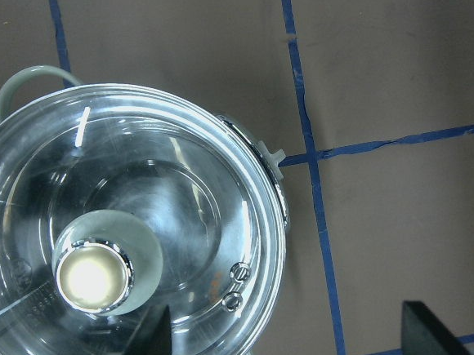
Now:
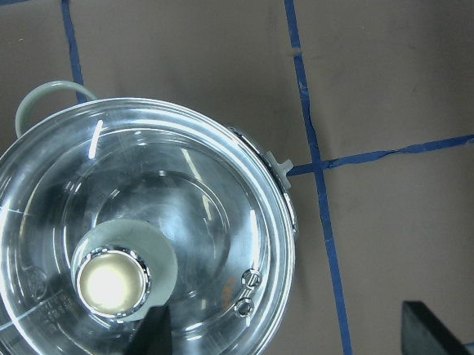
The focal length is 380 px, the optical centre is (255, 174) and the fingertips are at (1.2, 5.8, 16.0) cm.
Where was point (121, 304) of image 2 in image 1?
[103, 299]
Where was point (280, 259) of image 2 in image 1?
[271, 252]
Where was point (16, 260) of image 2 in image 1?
out of view
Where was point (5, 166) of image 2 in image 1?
out of view
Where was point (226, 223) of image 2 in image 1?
[217, 214]
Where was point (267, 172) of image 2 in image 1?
[258, 163]
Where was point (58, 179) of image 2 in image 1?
[42, 167]
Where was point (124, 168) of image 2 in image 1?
[112, 157]
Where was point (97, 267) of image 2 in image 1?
[78, 260]
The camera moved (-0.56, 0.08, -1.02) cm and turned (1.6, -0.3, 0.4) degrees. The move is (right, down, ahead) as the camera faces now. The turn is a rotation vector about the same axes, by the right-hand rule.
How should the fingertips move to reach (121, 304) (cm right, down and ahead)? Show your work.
Same point in image 1: (103, 299)
Lens distortion: small
Without the rotation = (103, 299) rotated by (-1.6, 0.3, -0.4) degrees = (105, 312)
Shift in x = 105 - 121 = -16 px
Pixels from centre = 105 - 255 = -150 px
Depth = (focal length * move right - pixels from centre * move ahead) / shift = (380 * (-0.56) - (-150) * (-1.02)) / (-16) = (-212.8 - 153) / (-16) = -365.8 / (-16) = 22.9 cm
Right of the camera = (x - centre x) * depth / focal length = (121 - 255) * 22.9 / 380 = -8.1 cm
Down from the camera = (y - centre y) * depth / focal length = (304 - 174) * 22.9 / 380 = 7.8 cm
Offset = (right, down, depth) - fingertips = (-8.1, 7.8, 22.9) - (1.2, 5.8, 16.0) = (-9.3, 2.0, 6.9) cm
Between the fingers? no
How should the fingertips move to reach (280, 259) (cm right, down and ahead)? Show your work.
Same point in image 1: (271, 252)
Lens distortion: small
Without the rotation = (271, 252) rotated by (-1.6, 0.3, -0.4) degrees = (274, 263)
Shift in x = 274 - 280 = -6 px, too small to triangulate
Estimated depth: about 29.6 cm
Right of the camera = (x - centre x) * depth / focal length = (280 - 255) * 29.6 / 380 = 1.9 cm
Down from the camera = (y - centre y) * depth / focal length = (259 - 174) * 29.6 / 380 = 6.6 cm
Offset = (right, down, depth) - fingertips = (1.9, 6.6, 29.6) - (1.2, 5.8, 16.0) = (0.7, 0.8, 13.6) cm
Between the fingers? no
